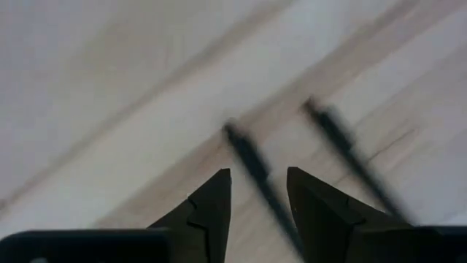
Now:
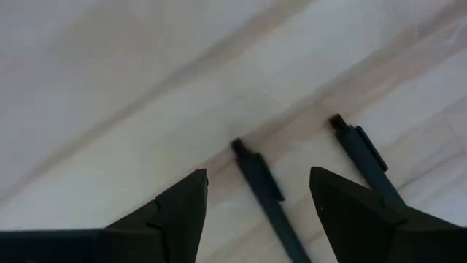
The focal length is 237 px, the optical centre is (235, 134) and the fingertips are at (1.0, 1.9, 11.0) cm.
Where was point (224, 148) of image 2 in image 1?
[218, 129]
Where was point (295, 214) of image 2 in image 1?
[281, 186]
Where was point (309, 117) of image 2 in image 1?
[289, 100]
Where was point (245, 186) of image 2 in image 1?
[238, 163]
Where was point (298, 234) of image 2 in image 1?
[282, 204]
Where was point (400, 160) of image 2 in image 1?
[370, 133]
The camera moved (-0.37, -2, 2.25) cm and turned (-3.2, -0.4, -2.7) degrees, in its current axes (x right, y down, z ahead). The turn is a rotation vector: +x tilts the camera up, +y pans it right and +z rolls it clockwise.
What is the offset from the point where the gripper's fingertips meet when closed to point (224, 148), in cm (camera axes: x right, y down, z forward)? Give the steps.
In image 1: (218, 129)
Lens distortion: small
With the camera's turn undone = (218, 129) rotated by (3.2, 0.4, 2.7) degrees = (220, 115)
Shift in y = 115 - 148 = -33 px
Pixels from centre = 115 - 134 = -19 px
Depth = (focal length * move down - pixels from centre * move ahead) / shift = (237 * (-2) - (-19) * 2.25) / (-33) = (-474 - (-42.75)) / (-33) = -431.25 / (-33) = 13.1 cm
Right of the camera = (x - centre x) * depth / focal length = (224 - 235) * 13.1 / 237 = -0.6 cm
Down from the camera = (y - centre y) * depth / focal length = (148 - 134) * 13.1 / 237 = 0.8 cm
From the fingertips = (right, down, depth) - fingertips = (-0.6, 0.8, 13.1) - (1.0, 1.9, 11.0) = (-1.6, -1.1, 2.1) cm
Between the fingers? no
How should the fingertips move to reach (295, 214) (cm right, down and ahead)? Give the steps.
In image 1: (281, 186)
Lens distortion: small
With the camera's turn undone = (281, 186) rotated by (3.2, 0.4, 2.7) degrees = (280, 174)
Shift in y = 174 - 214 = -40 px
Pixels from centre = 174 - 134 = 40 px
Depth = (focal length * move down - pixels from centre * move ahead) / shift = (237 * (-2) - 40 * 2.25) / (-40) = (-474 - 90) / (-40) = -564 / (-40) = 14.1 cm
Right of the camera = (x - centre x) * depth / focal length = (295 - 235) * 14.1 / 237 = 3.6 cm
Down from the camera = (y - centre y) * depth / focal length = (214 - 134) * 14.1 / 237 = 4.8 cm
From the fingertips = (right, down, depth) - fingertips = (3.6, 4.8, 14.1) - (1.0, 1.9, 11.0) = (2.6, 2.9, 3.1) cm
Between the fingers? no
